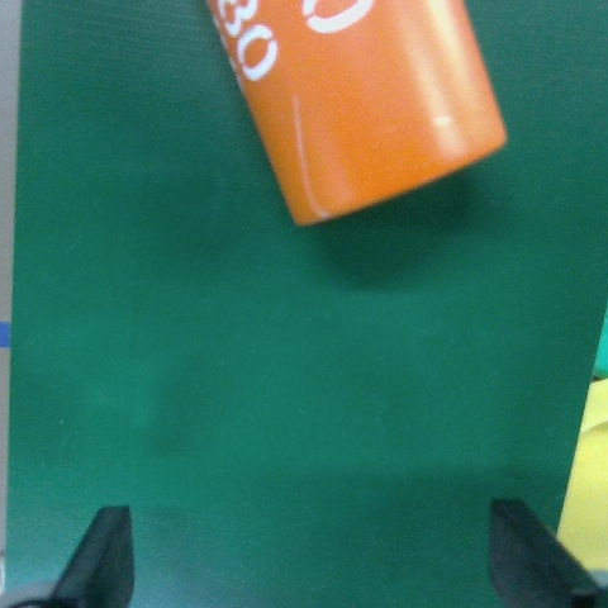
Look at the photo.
For the arm to point straight at the orange cylinder, its up/down shift in the gripper's own frame is 10.2 cm up.
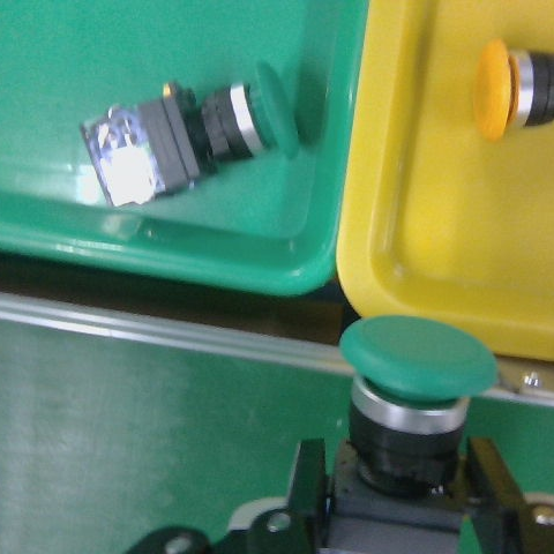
For the arm to point straight at the green-capped button seen at 420,360, its up/down shift in the gripper's own frame is 4.0 cm up.
